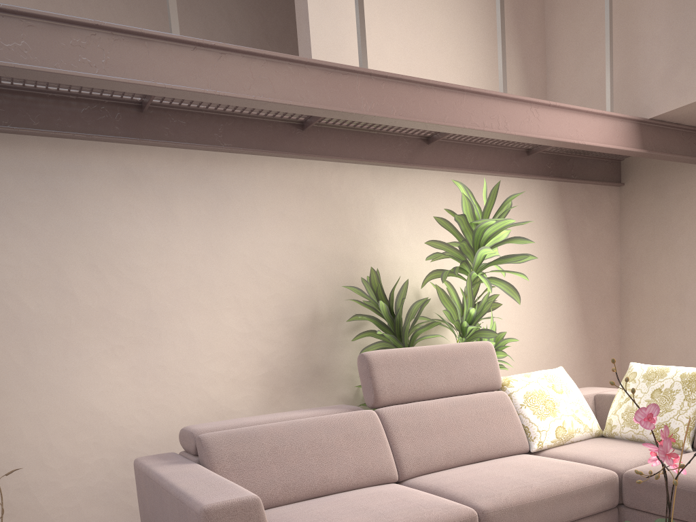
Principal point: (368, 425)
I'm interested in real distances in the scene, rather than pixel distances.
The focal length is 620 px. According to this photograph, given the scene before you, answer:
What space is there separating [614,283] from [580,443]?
2.36m

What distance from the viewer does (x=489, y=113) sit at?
3261 millimetres

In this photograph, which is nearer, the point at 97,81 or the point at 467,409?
the point at 97,81

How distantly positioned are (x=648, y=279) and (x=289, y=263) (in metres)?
2.91

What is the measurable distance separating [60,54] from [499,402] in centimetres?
231

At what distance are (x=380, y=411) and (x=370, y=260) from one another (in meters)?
1.39

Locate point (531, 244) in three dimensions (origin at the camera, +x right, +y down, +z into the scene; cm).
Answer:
(117, -131, 445)

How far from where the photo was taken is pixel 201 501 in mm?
1769

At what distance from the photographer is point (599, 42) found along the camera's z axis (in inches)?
161

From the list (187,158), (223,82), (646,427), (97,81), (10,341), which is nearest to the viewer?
(646,427)

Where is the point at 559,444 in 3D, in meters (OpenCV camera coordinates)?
(0.96, 0.09, 3.12)

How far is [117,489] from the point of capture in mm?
3148

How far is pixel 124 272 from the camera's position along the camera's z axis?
3069 mm

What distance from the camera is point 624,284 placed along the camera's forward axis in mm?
4954

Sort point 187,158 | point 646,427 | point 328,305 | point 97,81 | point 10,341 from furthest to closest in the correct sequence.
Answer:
point 328,305 > point 187,158 > point 10,341 > point 97,81 > point 646,427

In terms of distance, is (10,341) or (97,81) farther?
(10,341)

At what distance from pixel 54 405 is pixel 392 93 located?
221 cm

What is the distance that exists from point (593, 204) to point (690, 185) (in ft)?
2.17

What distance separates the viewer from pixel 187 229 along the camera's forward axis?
3208 mm

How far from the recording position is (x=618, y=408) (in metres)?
3.22

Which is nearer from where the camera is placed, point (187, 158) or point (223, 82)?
point (223, 82)

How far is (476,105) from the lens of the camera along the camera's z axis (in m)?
3.21

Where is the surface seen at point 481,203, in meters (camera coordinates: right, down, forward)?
(0.77, -1.51, 4.18)
